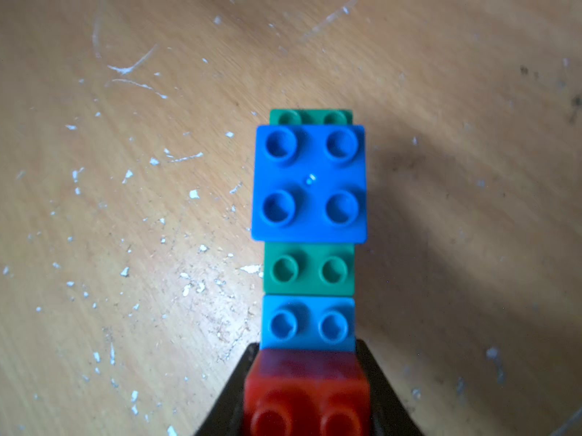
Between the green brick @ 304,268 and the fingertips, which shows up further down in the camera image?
the fingertips
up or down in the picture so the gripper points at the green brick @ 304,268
up
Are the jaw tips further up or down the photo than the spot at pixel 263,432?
up
